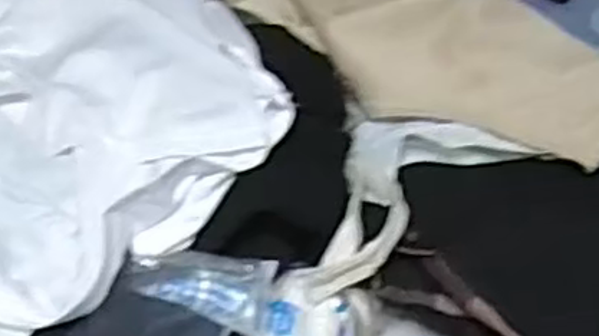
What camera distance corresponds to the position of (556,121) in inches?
30.73

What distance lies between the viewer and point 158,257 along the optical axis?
629mm

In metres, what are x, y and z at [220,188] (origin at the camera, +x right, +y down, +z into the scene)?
(-0.056, 0.015, 0.655)

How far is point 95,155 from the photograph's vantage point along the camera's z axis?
687 mm

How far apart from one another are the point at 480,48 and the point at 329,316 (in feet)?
1.034

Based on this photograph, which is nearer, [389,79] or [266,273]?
[266,273]

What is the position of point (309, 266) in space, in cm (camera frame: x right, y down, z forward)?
(0.7, 6.9, 65.8)

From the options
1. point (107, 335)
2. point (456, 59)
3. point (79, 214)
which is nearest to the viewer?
point (107, 335)

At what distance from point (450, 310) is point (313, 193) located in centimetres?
12.8

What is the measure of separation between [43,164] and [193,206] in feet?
0.415

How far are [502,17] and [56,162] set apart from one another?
0.428 m

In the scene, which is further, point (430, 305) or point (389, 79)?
point (389, 79)

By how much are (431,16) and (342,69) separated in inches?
3.94

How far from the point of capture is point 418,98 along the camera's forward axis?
80.3cm

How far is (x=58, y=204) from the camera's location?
0.655m

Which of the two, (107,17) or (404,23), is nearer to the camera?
(107,17)

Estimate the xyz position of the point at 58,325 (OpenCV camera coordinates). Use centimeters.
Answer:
(-15.8, 10.3, 59.4)

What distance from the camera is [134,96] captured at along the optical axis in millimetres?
703

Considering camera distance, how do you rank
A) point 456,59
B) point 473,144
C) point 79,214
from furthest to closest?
point 456,59 → point 473,144 → point 79,214

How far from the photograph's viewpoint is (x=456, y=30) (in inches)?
33.13

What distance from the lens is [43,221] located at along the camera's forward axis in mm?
644

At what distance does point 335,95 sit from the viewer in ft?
2.401

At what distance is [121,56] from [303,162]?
0.181 meters
